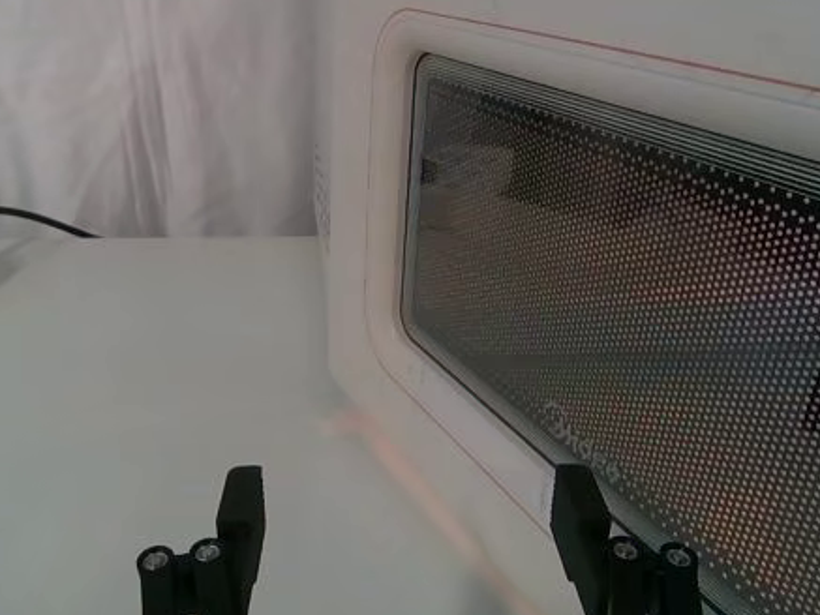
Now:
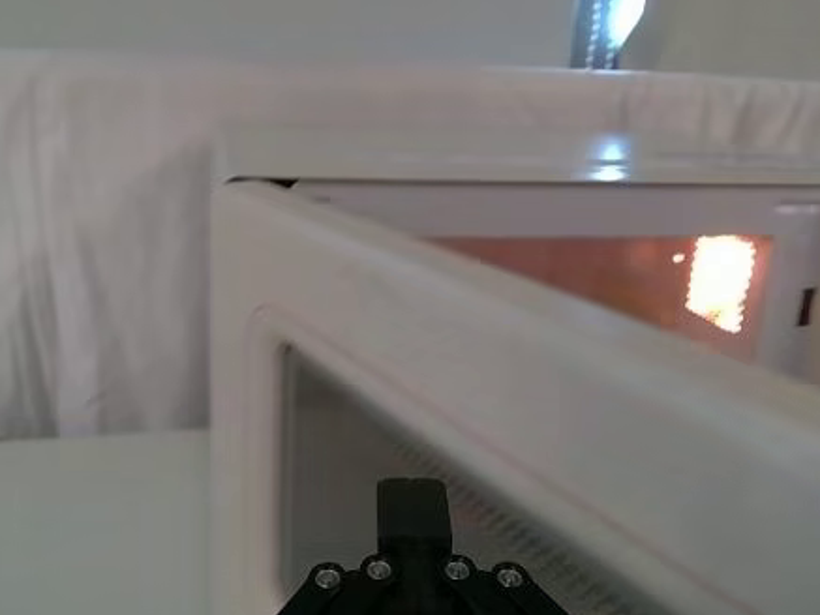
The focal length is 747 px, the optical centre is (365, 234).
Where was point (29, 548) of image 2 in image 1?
[150, 317]
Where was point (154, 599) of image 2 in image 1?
[270, 359]
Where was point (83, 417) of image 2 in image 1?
[191, 227]
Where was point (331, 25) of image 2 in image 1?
out of view
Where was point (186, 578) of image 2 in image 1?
[299, 346]
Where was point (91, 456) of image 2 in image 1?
[201, 252]
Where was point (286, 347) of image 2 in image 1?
[418, 58]
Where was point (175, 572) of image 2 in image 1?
[288, 341]
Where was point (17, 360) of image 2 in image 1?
[129, 169]
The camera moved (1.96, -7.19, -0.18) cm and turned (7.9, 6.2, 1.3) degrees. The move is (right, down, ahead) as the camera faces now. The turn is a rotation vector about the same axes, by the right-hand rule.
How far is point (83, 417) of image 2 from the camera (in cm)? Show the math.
Match in image 1: (191, 227)
Lens distortion: small
With the camera's turn undone = (191, 227) rotated by (-7.9, -6.2, -1.3) degrees = (102, 337)
Shift in y = 337 - 417 = -80 px
Pixels from centre = 337 - 234 = 103 px
Depth = (focal length * move down - pixels from centre * move ahead) / shift = (747 * (-7.19) - 103 * (-0.18)) / (-80) = (-5370.93 - (-18.54)) / (-80) = -5352.39 / (-80) = 66.9 cm
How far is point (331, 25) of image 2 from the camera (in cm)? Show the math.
Match in image 1: out of view, so can't triangulate
Depth by eye ≈ 86.3 cm
